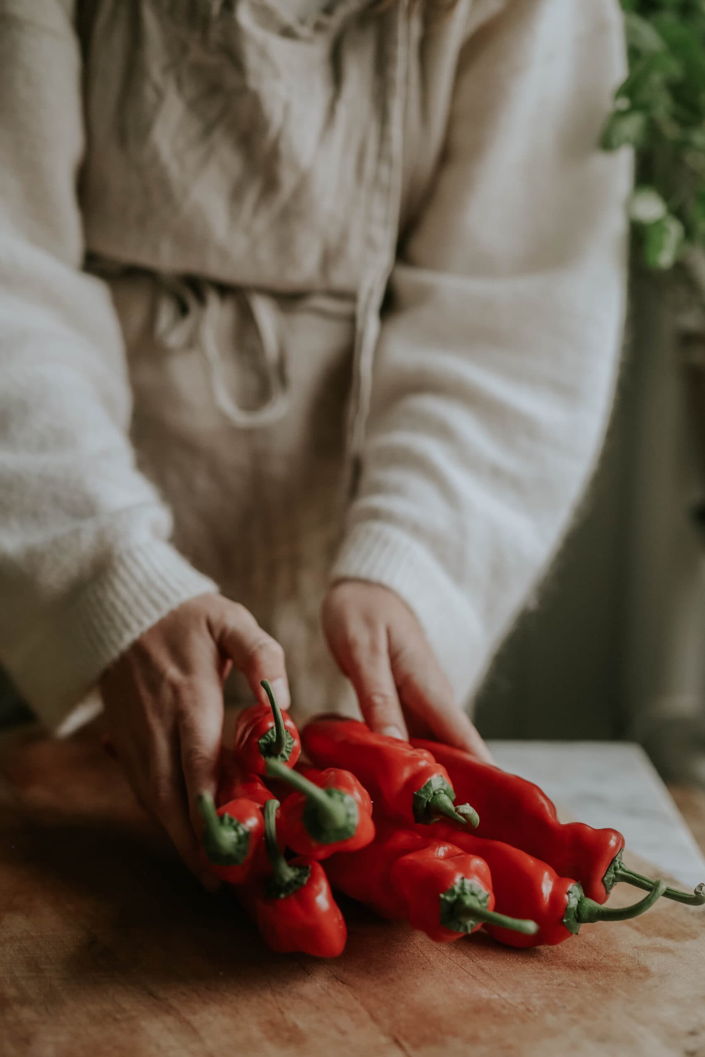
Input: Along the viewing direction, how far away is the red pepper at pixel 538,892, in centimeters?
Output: about 67.3 cm
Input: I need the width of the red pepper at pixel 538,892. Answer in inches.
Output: about 1.8 in
